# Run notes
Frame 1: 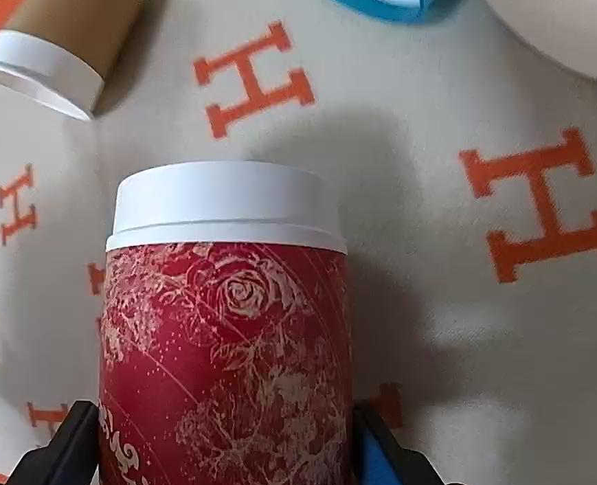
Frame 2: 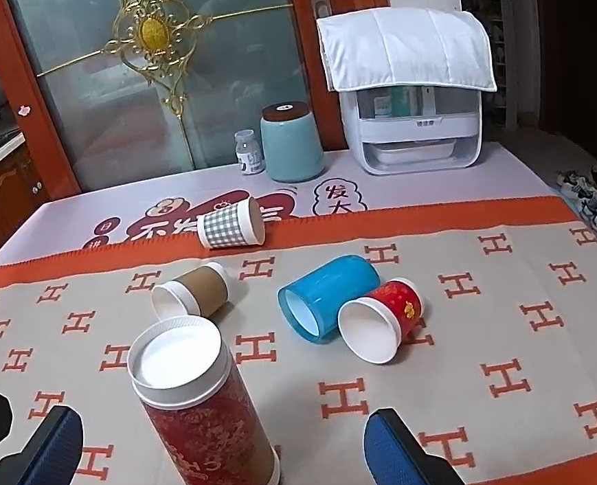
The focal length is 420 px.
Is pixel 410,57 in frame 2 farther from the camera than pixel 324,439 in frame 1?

yes

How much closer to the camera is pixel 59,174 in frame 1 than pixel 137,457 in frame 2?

14.9 cm

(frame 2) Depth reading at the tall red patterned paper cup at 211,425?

24.9 cm

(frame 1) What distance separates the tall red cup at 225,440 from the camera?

7.7 cm

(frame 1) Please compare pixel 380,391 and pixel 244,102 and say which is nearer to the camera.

pixel 380,391

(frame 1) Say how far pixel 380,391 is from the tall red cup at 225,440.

7.4 cm

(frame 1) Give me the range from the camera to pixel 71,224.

20.3 cm

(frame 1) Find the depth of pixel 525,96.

12.7 cm

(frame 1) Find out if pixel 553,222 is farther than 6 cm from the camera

yes

